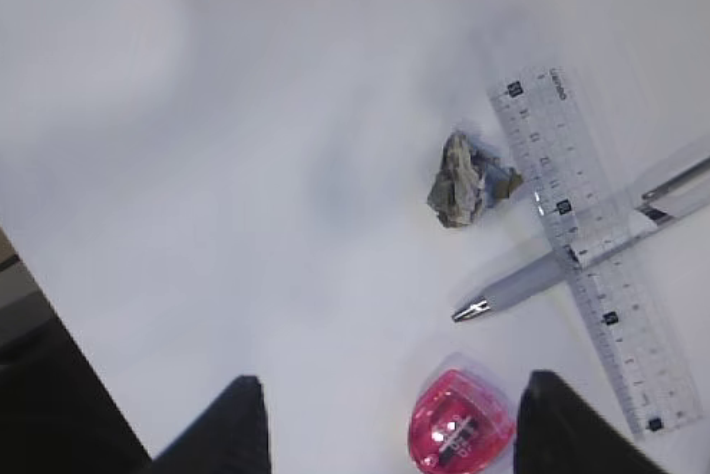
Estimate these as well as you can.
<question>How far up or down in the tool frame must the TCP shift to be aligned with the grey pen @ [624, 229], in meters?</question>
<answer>You'd move 0.037m down.</answer>
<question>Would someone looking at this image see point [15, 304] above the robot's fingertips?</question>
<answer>Yes.</answer>
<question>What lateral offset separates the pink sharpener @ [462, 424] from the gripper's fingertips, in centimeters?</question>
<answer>For the pink sharpener @ [462, 424]: 3.2cm right.</answer>
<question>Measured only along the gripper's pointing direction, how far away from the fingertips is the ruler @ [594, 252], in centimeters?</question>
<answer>The ruler @ [594, 252] is 15.5cm ahead.</answer>
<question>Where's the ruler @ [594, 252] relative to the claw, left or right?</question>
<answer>Right, no doubt.</answer>
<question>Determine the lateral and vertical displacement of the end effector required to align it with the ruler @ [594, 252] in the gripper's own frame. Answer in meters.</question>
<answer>The gripper should go 0.085m right and 0.046m down.</answer>
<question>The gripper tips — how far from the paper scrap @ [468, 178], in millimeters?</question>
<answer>169mm away.</answer>
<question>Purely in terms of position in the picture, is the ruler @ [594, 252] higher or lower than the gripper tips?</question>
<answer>The ruler @ [594, 252] is higher in the picture.</answer>
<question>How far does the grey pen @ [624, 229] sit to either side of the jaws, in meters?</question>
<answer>0.097m right or so.</answer>
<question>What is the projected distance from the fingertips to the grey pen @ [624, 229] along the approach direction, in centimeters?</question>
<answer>15.7cm in the pointing direction.</answer>
